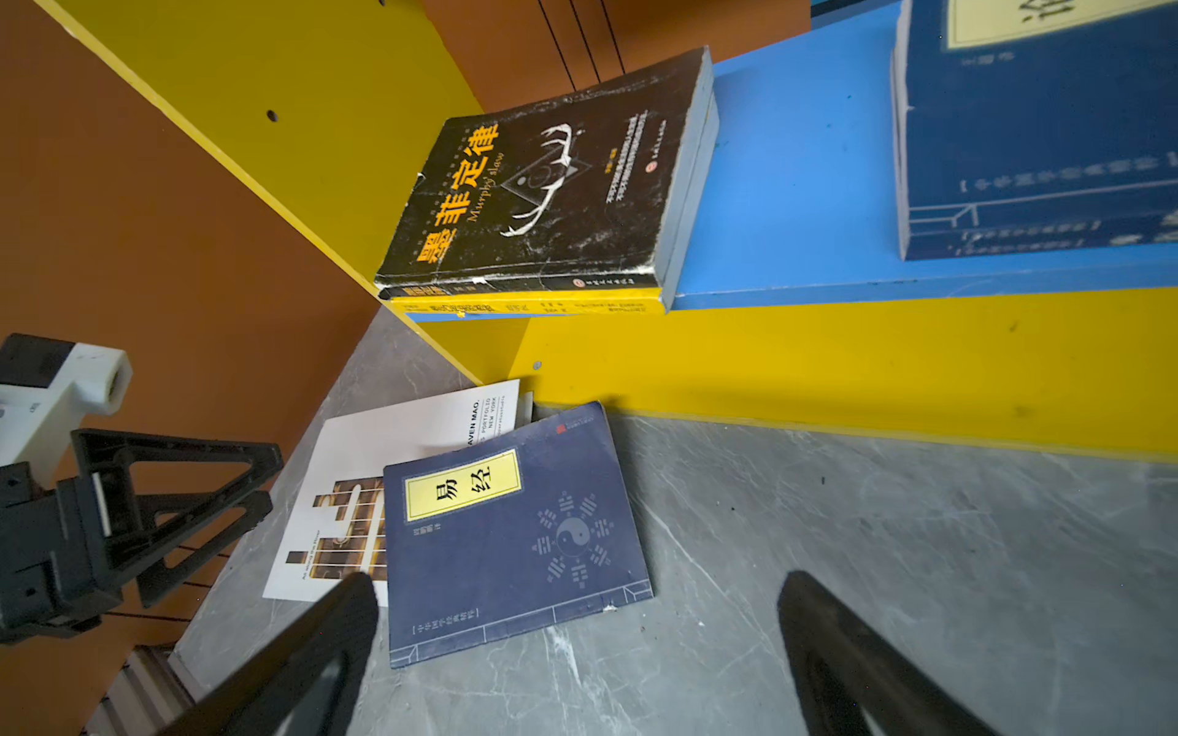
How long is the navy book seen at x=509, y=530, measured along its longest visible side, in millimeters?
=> 183 mm
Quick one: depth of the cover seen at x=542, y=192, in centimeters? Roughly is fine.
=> 25 cm
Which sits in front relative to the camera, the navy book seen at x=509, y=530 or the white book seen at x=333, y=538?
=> the navy book
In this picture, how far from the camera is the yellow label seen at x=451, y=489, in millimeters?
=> 328 mm
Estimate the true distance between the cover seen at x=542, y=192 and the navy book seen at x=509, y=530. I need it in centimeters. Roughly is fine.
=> 22 cm
